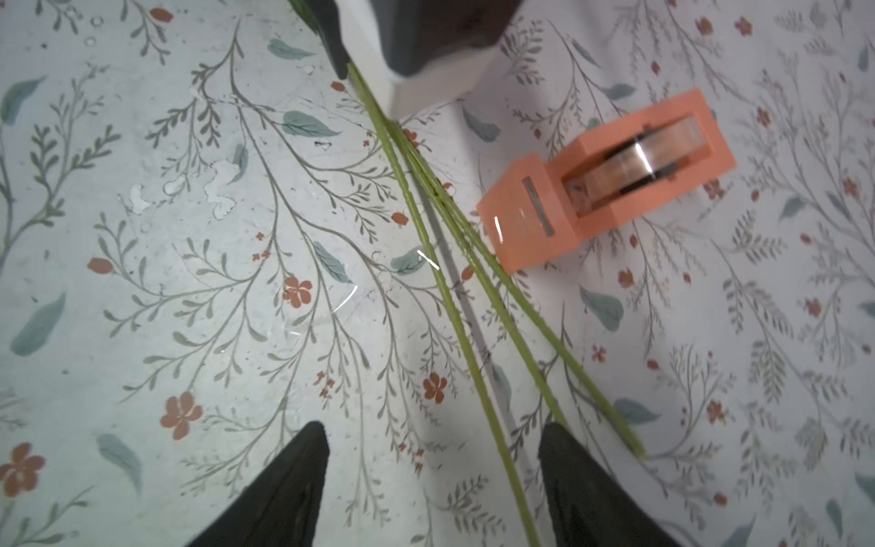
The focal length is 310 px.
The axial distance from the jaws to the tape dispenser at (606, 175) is 85 millimetres.
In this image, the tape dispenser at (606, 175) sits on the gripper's right.
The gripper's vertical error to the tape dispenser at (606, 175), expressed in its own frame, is 60 millimetres up.
